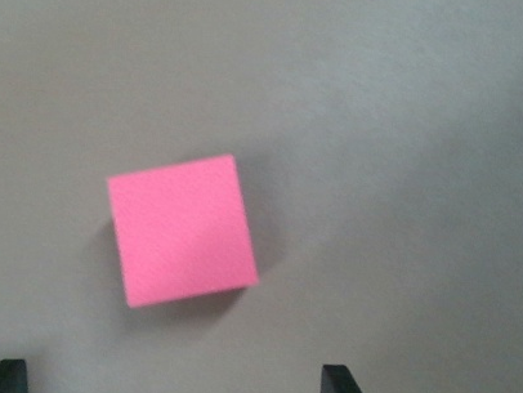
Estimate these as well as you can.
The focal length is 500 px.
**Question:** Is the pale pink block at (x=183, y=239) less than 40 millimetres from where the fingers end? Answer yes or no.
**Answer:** No

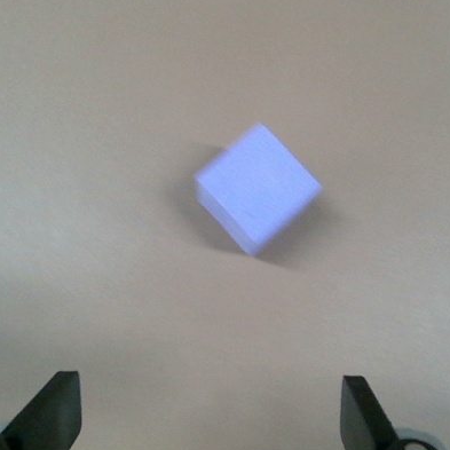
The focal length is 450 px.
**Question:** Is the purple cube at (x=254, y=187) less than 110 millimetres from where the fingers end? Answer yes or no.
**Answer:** No

